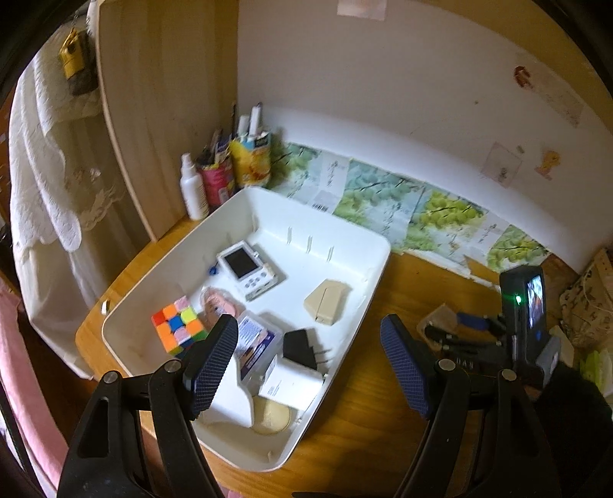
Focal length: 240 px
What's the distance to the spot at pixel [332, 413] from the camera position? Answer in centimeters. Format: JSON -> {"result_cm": 23.1}
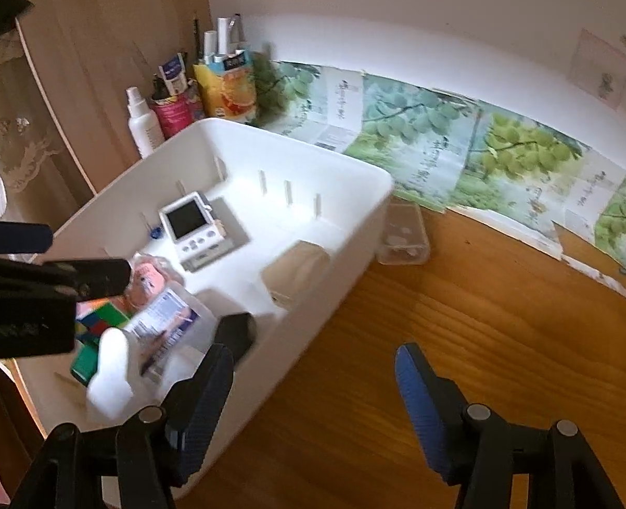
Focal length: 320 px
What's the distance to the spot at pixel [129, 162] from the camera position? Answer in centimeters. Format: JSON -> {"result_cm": 40.8}
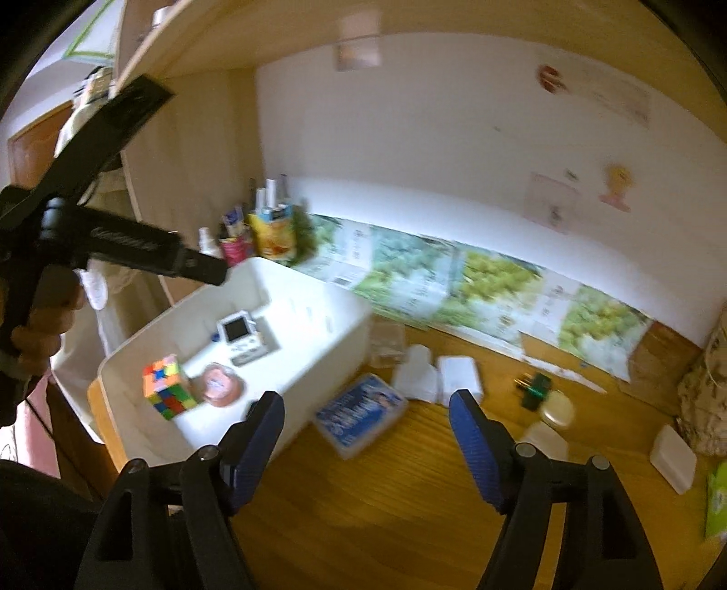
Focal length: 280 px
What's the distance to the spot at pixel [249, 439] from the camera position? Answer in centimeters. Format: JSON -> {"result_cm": 7.7}
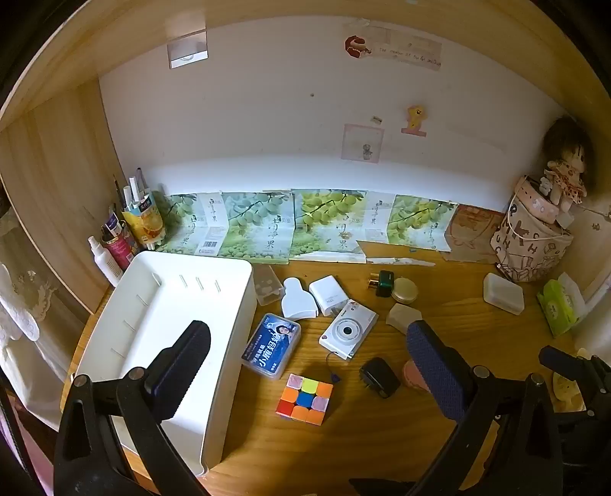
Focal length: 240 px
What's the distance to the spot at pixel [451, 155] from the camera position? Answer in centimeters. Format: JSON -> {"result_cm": 36.2}
